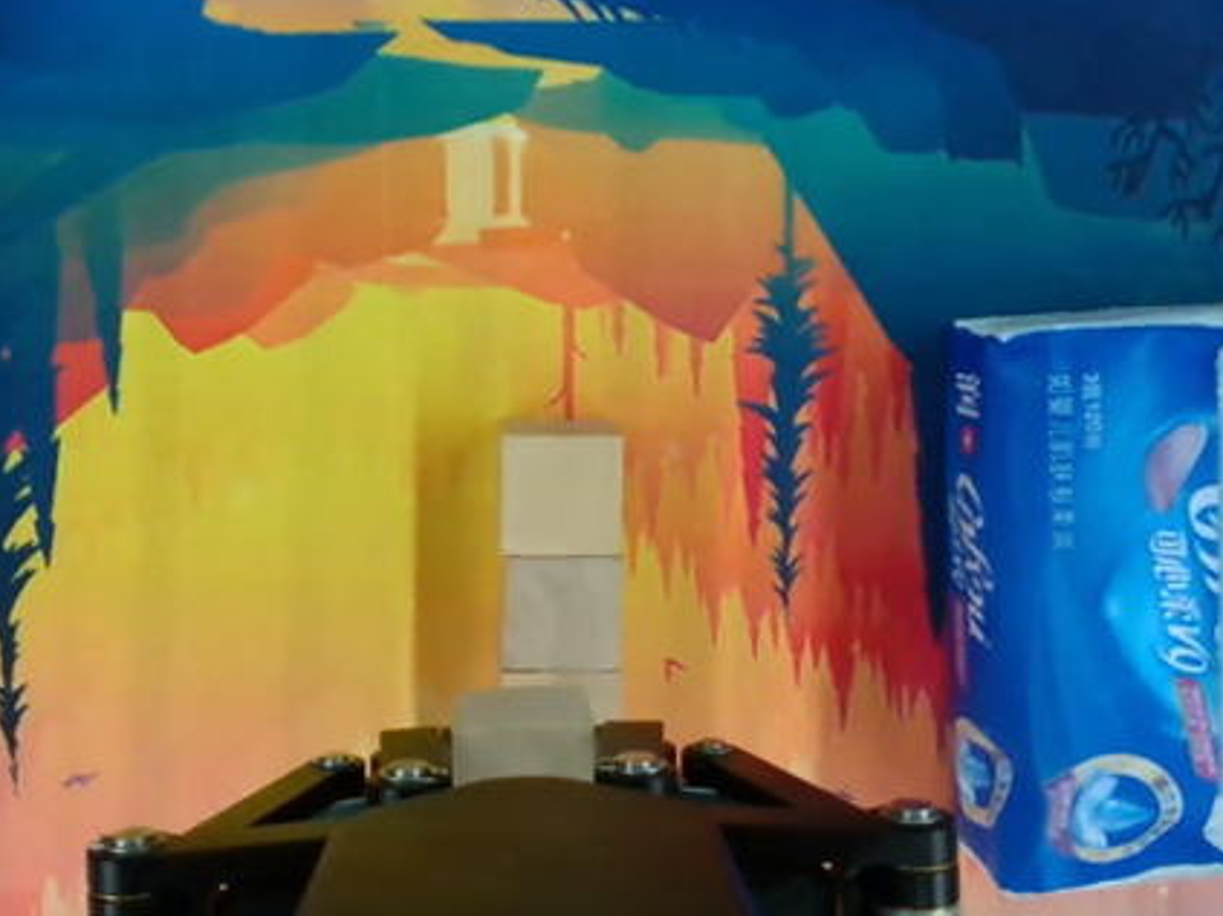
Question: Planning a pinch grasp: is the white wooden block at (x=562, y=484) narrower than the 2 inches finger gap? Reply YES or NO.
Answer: YES

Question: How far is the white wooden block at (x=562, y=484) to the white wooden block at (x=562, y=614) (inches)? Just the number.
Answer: 1.3

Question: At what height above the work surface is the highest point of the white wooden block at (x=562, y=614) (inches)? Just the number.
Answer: 1.2

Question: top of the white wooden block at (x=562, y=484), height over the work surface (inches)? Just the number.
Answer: 1.2

